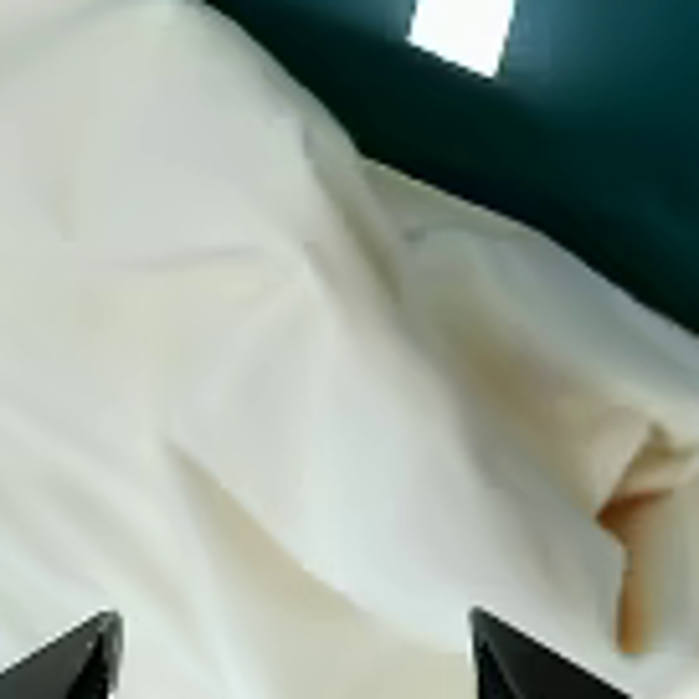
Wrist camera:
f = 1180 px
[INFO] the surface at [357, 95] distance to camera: 28.3 cm
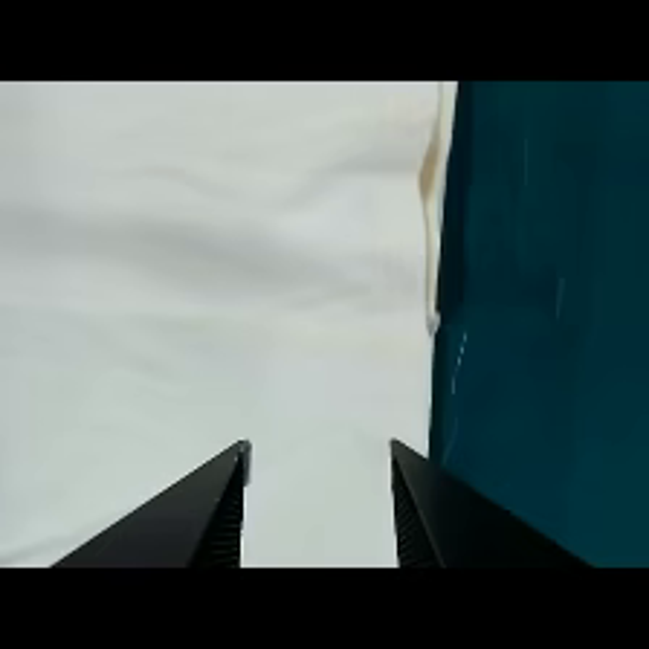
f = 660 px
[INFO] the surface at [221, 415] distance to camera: 32.6 cm
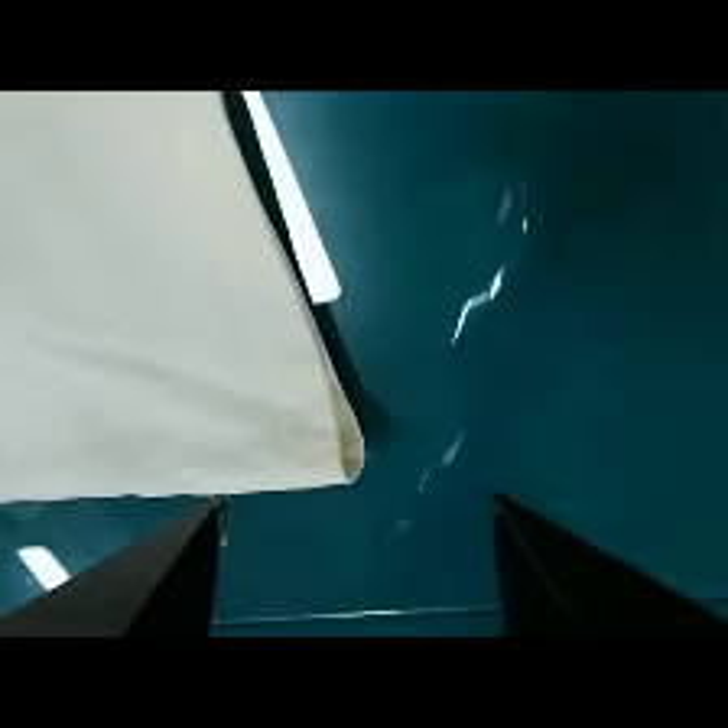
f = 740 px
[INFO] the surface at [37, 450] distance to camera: 32.7 cm
